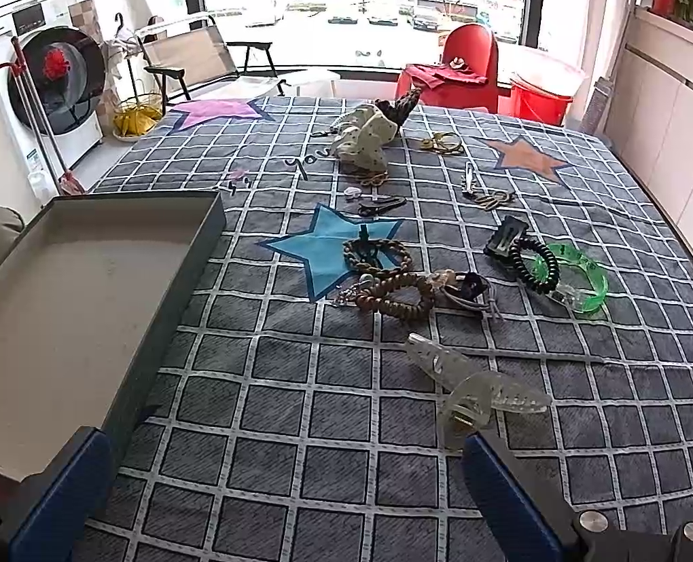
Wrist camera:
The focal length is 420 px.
measured depth of the spot at [77, 172] - 63.5 inches
range to the spot at [144, 231] - 14.8 inches
far object the spot at [51, 7] vs the spot at [335, 158] - the spot at [51, 7]
